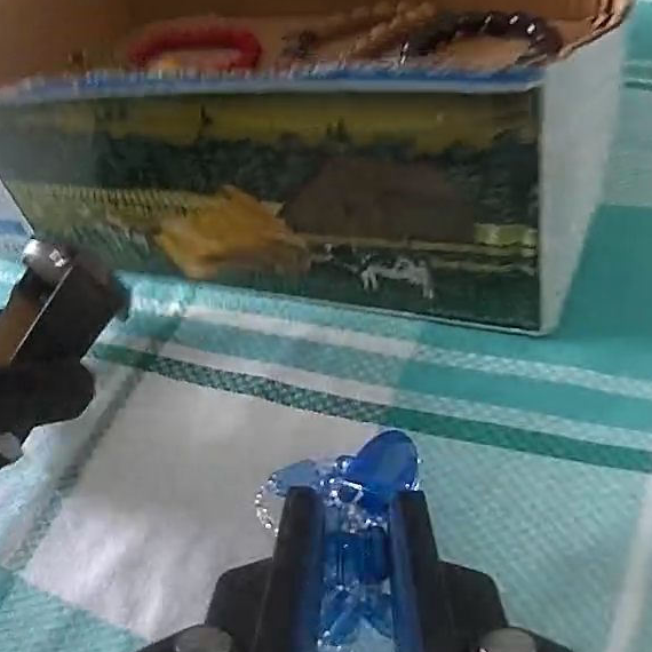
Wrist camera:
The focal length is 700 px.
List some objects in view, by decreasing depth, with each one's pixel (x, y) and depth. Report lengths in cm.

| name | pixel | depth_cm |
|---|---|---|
| red bracelet | [246, 48] | 34.0 |
| brown beaded bracelet | [378, 26] | 33.3 |
| black beaded bracelet | [543, 41] | 28.3 |

